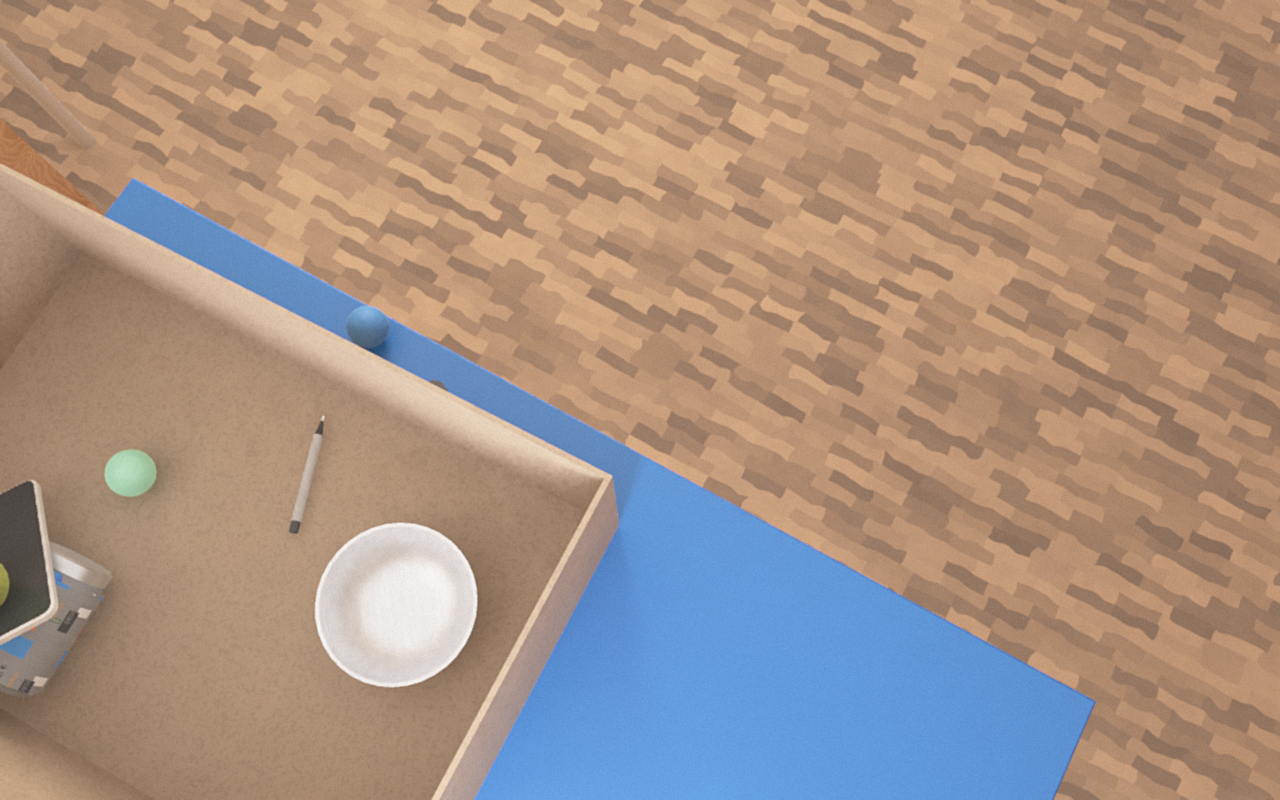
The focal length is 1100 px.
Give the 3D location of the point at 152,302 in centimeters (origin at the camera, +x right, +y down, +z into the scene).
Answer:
(-47.5, -9.5, 107.5)

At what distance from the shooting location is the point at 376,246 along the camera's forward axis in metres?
2.02

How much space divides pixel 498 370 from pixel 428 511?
3.127ft

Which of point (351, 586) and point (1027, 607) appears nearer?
point (351, 586)

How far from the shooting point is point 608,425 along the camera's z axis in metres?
1.93

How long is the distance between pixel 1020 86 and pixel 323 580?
5.578ft

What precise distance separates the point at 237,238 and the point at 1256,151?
6.098 feet

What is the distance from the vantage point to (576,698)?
97.5 centimetres

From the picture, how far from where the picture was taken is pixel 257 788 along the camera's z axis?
3.126 ft

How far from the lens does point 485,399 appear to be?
1.05m

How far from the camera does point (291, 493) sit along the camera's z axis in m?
1.02

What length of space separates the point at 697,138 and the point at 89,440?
1.33m

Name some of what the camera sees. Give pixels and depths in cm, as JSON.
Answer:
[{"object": "jar", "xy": [57, 633], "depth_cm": 93.7}, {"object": "bowl", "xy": [396, 604], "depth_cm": 99.1}]

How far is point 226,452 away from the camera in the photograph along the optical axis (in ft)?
3.39

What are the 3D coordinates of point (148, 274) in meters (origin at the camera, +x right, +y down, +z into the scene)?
(-0.447, -0.114, 1.004)

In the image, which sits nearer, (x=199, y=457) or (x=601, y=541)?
(x=601, y=541)

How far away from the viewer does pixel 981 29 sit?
2.14 m
